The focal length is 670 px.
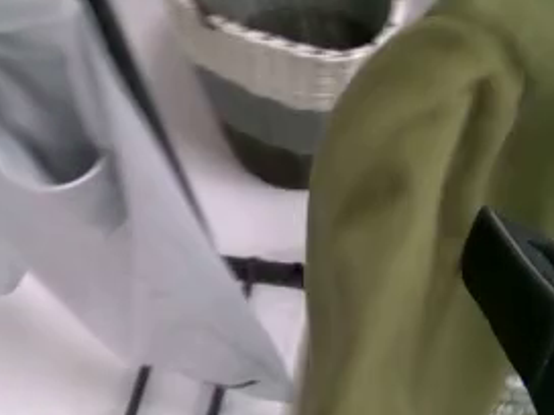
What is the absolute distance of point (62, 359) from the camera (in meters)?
1.211

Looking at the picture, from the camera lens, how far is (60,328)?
4.071 feet

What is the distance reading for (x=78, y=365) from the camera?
1.201 meters

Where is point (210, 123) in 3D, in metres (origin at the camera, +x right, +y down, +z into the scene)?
(-0.147, -0.182, 1.452)

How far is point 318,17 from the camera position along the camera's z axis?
1376 mm

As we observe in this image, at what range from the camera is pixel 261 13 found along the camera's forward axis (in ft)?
4.543

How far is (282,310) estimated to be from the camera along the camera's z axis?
1.209 m

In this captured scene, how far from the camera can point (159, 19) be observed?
1.650 m

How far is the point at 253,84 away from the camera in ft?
3.410

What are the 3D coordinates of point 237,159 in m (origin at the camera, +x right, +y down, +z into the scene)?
(-0.086, -0.097, 1.385)

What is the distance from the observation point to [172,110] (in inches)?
58.58

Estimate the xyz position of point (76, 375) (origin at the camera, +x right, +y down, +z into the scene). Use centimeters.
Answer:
(-37.6, 31.7, 119.0)
